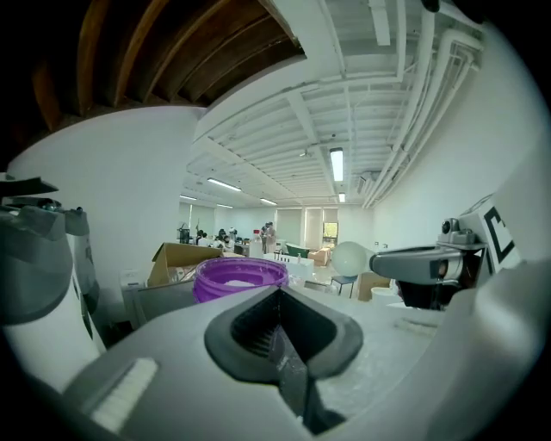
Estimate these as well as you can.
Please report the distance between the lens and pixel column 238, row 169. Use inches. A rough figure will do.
About 123 inches

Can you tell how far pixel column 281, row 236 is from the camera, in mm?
About 5078 millimetres

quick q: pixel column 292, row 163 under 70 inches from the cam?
No

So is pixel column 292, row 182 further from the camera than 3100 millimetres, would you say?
Yes

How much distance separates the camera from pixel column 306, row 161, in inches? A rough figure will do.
About 104 inches

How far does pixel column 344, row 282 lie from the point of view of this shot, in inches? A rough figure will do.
About 87 inches

